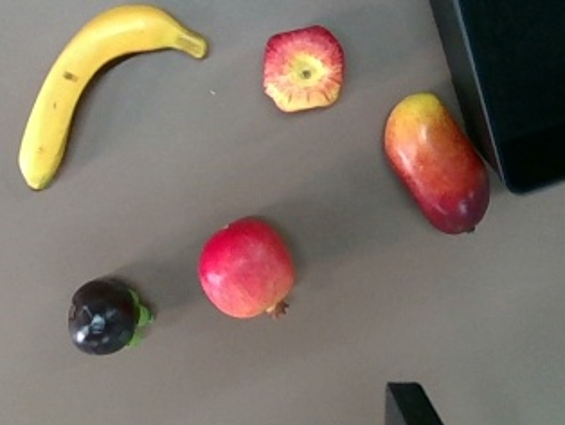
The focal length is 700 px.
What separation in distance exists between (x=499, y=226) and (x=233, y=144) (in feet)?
0.798

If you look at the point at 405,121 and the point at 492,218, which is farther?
the point at 492,218

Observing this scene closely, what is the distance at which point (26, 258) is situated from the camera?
0.611 m

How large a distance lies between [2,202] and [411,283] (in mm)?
367

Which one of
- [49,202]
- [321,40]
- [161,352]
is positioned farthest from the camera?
[161,352]

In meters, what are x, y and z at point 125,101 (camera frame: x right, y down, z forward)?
(-0.133, -0.093, 0.574)

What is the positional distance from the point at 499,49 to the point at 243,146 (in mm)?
227

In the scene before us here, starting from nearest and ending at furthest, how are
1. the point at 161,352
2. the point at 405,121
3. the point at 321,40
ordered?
the point at 321,40 → the point at 405,121 → the point at 161,352

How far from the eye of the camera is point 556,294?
0.651m

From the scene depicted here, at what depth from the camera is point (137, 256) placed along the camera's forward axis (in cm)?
61.6

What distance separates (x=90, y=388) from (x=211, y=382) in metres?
0.112

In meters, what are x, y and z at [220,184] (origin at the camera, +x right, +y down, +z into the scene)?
(-0.054, -0.025, 0.601)

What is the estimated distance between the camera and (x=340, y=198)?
2.007ft

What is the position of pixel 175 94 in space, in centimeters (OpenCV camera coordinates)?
(-9.0, -9.9, 57.5)

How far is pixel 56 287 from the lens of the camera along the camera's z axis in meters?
0.621

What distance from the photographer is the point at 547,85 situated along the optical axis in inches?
23.32

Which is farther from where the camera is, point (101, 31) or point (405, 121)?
point (405, 121)

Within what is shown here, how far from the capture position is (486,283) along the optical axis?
644 millimetres

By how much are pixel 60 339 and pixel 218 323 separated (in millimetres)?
145

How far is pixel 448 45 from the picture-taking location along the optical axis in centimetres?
54.7

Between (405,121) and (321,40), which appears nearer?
(321,40)

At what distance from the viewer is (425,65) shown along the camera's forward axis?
22.89 inches

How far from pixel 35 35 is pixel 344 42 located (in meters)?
0.257
